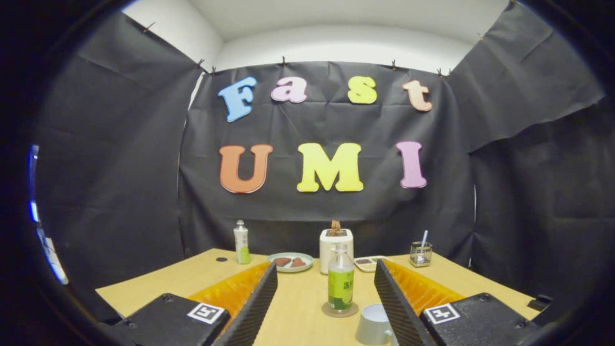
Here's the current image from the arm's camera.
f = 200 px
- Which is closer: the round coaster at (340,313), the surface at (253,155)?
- The round coaster at (340,313) is closer to the camera.
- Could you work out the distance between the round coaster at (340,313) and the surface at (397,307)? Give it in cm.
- ~40cm
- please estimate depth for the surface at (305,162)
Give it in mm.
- Its depth is about 1025mm.
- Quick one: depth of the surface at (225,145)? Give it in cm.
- The depth is 108cm.
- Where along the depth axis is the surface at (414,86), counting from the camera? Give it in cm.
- The surface at (414,86) sits about 110cm away.
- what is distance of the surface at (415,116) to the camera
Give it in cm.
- Around 104cm.
